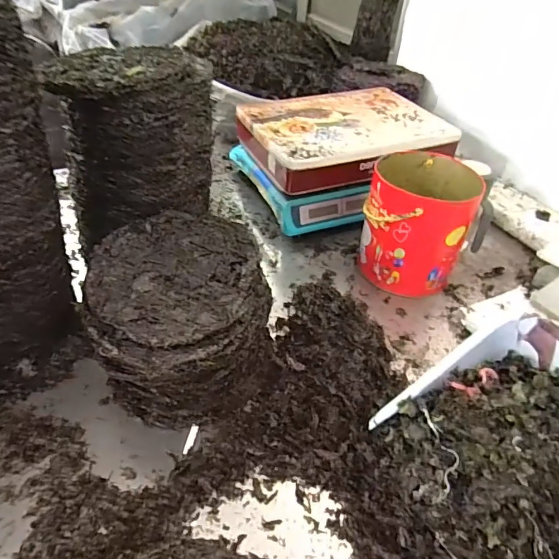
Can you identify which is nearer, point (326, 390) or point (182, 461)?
point (182, 461)

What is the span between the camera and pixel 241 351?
0.576m

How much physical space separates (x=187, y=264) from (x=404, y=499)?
34.8 centimetres

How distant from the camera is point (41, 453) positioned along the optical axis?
1.647 ft

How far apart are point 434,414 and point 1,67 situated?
0.589m

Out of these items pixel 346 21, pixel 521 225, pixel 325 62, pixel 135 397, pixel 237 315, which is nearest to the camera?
pixel 237 315

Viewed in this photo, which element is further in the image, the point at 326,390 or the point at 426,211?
the point at 426,211

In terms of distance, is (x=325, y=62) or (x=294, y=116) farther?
(x=325, y=62)

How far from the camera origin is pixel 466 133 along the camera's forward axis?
102.6 cm

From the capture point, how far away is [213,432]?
0.535 meters

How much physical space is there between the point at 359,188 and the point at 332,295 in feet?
0.746

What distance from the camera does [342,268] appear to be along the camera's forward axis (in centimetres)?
78.2

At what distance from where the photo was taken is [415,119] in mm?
866

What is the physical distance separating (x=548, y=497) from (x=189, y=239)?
1.550 feet

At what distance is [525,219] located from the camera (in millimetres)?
869

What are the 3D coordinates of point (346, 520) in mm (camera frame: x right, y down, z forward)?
(70, 254, 461)

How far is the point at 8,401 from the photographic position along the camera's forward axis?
1.792 ft

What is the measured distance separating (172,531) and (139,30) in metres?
1.307

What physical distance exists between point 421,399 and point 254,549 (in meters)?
0.251

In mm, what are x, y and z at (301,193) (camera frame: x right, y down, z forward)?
(39, -151, 774)

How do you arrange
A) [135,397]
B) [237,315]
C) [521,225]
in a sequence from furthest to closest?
[521,225], [135,397], [237,315]

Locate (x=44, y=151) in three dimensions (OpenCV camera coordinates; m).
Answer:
(-0.274, -0.149, 0.510)

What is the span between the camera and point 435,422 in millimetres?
502
